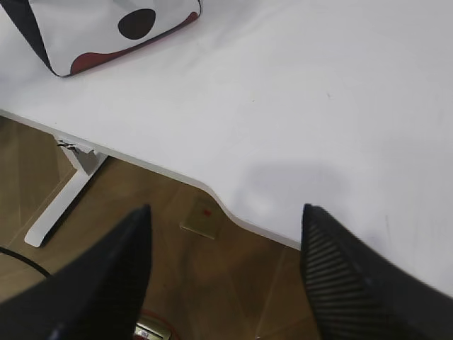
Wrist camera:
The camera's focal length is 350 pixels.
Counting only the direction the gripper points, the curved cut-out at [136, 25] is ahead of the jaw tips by 16 inches.
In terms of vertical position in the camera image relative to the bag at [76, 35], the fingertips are further down.
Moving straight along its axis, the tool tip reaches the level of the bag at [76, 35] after 14 inches.
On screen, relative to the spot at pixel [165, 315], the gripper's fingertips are higher.
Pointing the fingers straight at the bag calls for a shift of 7 inches left and 1 inch up.
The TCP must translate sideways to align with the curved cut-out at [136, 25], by 4 inches left.
